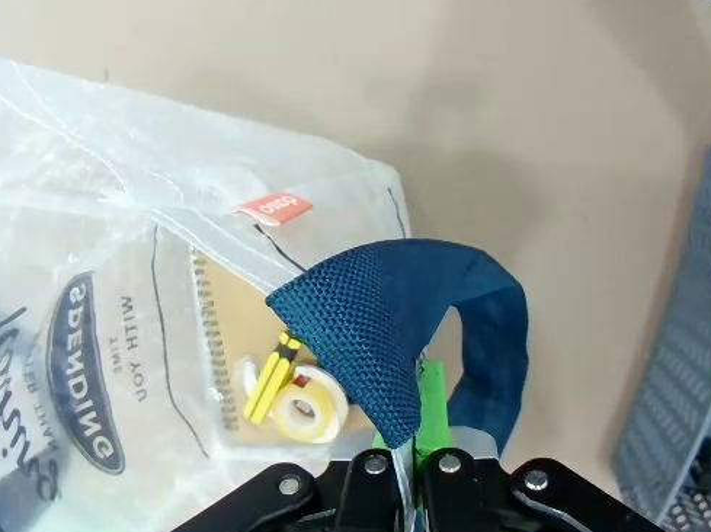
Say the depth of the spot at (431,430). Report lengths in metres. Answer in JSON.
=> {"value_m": 0.122}
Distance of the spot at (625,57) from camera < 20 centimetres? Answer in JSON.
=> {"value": false}
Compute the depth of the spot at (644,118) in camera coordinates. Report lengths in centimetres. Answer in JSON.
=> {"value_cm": 34.4}
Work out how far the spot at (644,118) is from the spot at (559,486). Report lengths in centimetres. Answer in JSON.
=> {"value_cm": 34.3}
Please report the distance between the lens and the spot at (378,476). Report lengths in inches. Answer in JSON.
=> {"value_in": 3.9}
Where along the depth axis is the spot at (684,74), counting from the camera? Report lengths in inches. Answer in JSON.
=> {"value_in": 13.0}
